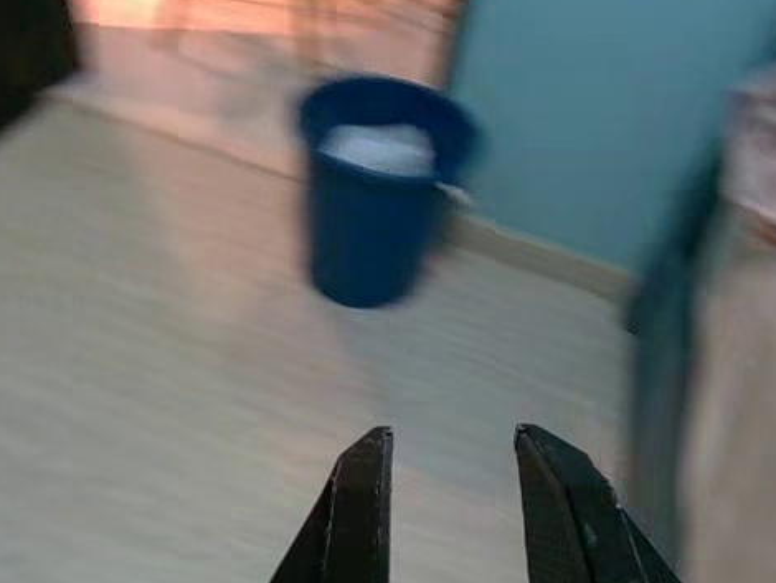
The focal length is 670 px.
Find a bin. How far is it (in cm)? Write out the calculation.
Position in the image: (378, 208)
Edge pixels: (304, 191), (461, 191)
Size in the image = 461 - 304 = 157 px
Actual size ≈ 23.2 cm
Depth = focal length × actual size / size in the image = 670 × 23.2 / 157 = 99.0 cm
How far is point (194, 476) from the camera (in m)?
0.88
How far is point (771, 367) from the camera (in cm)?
60.4
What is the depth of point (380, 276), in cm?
108.1
